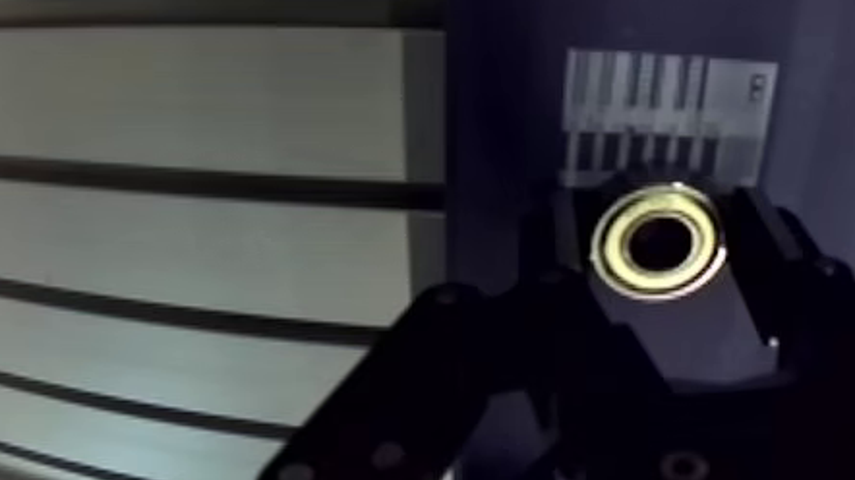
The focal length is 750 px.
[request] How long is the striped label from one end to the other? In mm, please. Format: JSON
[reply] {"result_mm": 50}
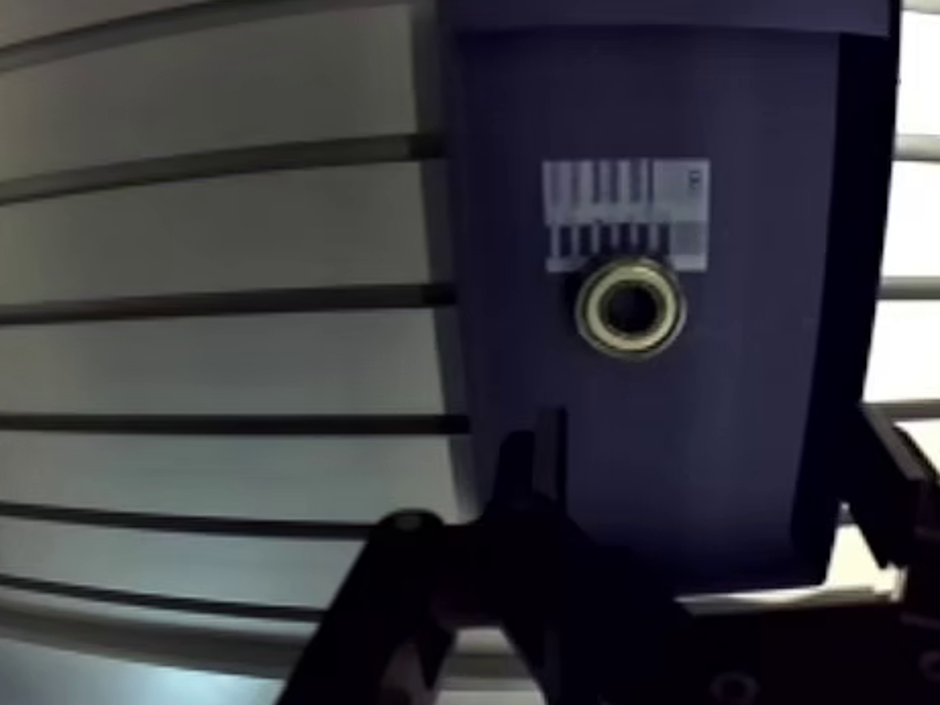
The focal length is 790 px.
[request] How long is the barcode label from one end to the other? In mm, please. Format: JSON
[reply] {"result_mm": 50}
